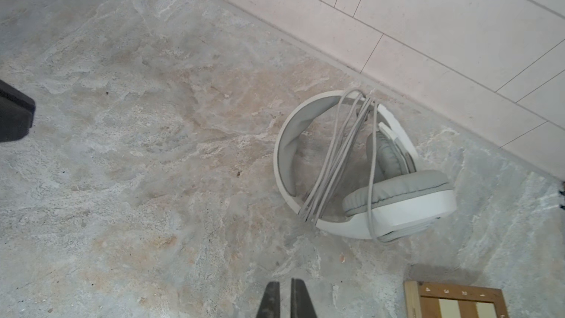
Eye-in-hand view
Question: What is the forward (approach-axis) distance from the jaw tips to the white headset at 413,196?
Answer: 13.8 cm

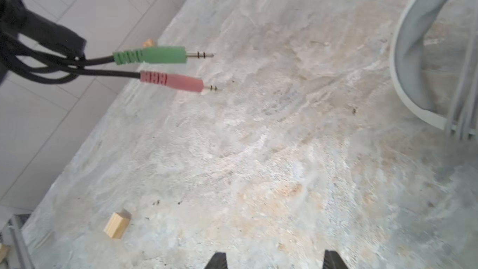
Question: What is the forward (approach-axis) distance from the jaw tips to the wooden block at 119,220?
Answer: 21.6 cm

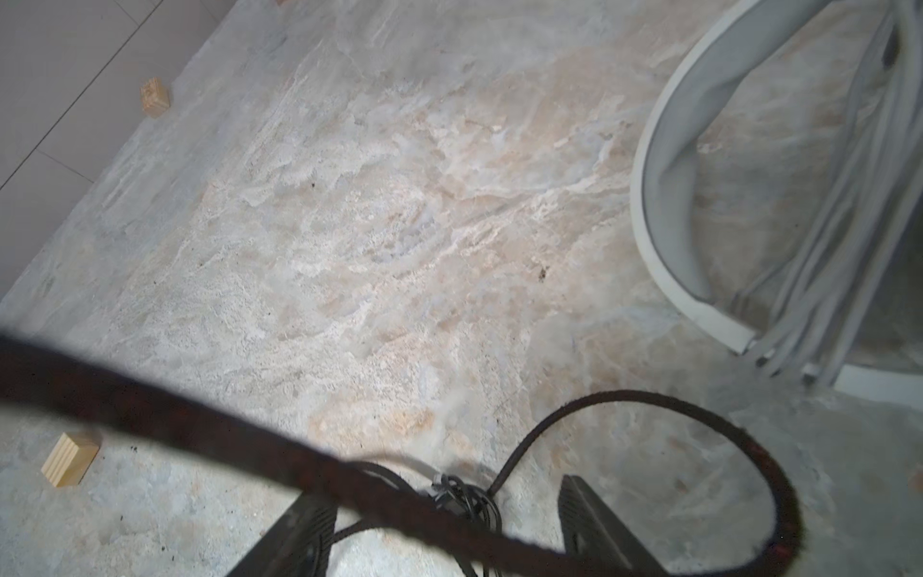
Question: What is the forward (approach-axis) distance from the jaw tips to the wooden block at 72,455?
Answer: 12.6 cm

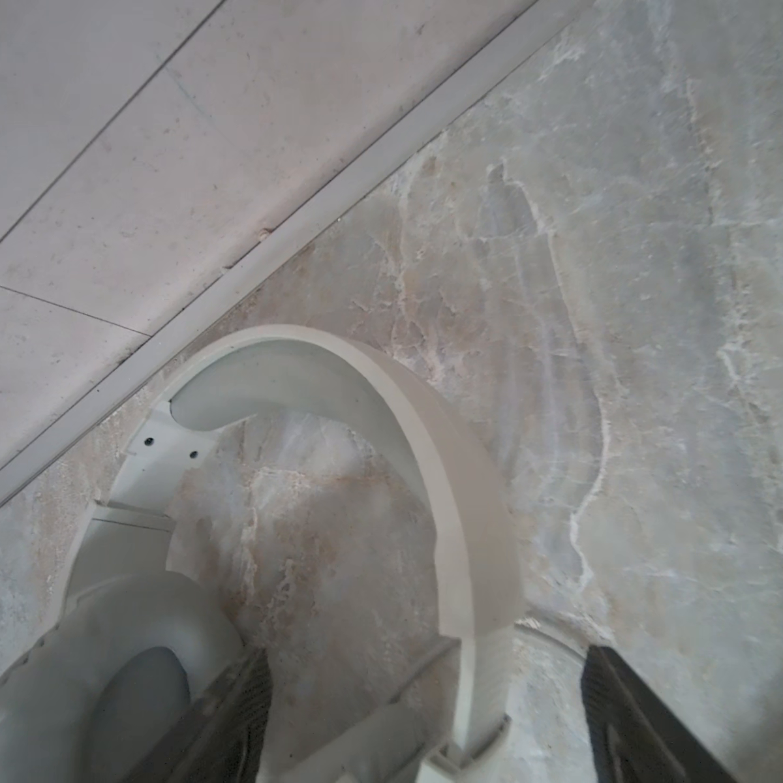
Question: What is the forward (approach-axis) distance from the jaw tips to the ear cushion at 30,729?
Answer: 2.3 cm

